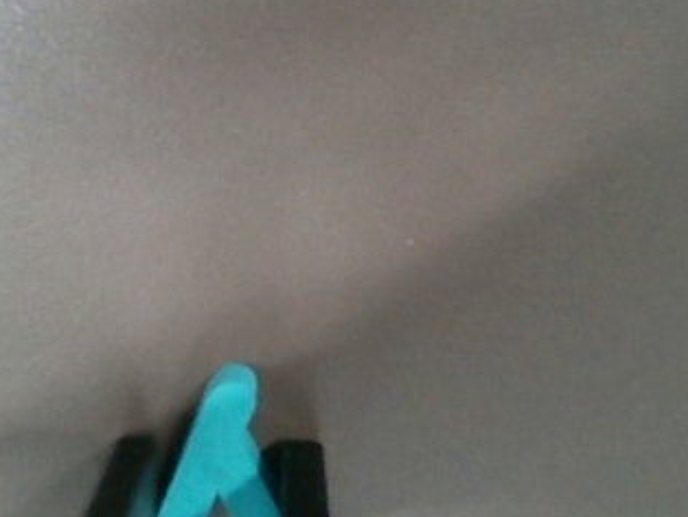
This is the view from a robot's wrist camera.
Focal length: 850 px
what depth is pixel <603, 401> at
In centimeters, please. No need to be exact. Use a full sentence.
The camera sees pixel <603, 401> at a depth of 16 cm.

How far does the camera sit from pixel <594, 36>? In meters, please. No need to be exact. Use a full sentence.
Pixel <594, 36> sits 0.14 m from the camera.

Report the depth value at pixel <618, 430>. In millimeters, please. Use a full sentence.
Pixel <618, 430> lies at roughly 167 mm from the camera.

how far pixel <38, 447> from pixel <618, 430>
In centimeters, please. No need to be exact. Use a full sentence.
A string stretched from pixel <38, 447> to pixel <618, 430> would measure 11 cm.

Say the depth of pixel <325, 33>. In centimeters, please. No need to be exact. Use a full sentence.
From the lens, pixel <325, 33> is about 14 cm away.

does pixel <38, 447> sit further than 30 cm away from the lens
no

